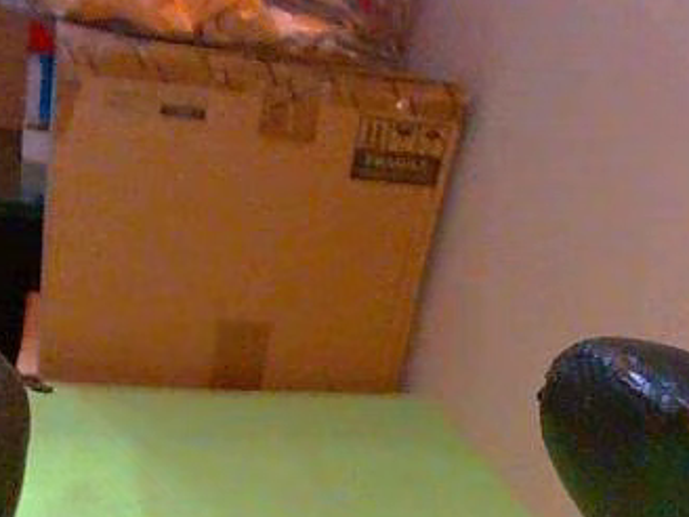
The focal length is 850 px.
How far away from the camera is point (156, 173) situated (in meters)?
0.638

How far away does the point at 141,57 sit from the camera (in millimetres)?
614

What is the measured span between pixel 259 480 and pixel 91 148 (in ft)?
0.886

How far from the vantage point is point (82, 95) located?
23.79 inches

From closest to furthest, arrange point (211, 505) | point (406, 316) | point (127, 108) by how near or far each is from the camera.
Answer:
point (211, 505) < point (127, 108) < point (406, 316)

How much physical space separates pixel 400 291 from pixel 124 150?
261 millimetres

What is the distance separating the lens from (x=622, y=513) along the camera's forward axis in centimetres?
9.2

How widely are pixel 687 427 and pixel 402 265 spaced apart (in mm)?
650

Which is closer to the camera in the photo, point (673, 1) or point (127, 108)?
point (673, 1)

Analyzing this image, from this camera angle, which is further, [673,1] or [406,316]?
[406,316]

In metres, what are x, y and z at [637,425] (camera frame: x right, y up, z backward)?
(0.029, -0.017, -0.088)

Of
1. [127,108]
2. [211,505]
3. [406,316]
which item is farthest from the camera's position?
[406,316]

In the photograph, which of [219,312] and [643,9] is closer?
[643,9]

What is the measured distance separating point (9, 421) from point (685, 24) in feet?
1.681

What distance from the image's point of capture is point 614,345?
3.78 inches

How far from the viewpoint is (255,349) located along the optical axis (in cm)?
71.2

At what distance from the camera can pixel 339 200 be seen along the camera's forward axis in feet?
2.273

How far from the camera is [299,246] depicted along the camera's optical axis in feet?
2.279

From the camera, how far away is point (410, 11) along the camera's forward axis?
0.811 meters

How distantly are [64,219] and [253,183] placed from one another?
147 mm

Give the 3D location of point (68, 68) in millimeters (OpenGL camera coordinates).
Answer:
(-198, 136, -601)

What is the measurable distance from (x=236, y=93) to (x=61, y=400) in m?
0.261

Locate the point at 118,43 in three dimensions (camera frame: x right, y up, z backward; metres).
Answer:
(-0.166, 0.158, -0.623)
